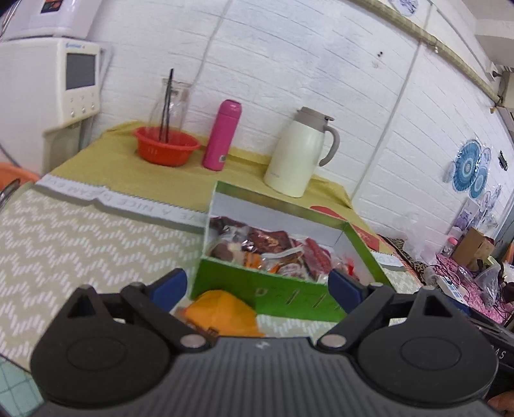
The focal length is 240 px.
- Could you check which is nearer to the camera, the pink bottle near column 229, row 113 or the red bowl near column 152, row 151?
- Looks like the red bowl.
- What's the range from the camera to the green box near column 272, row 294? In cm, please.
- Its depth is about 25.3 cm.
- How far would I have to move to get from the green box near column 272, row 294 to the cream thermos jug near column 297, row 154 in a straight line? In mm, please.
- 471 mm or so.
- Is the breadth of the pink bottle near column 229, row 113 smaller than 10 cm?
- Yes.
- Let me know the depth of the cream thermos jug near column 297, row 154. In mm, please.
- The depth is 643 mm.
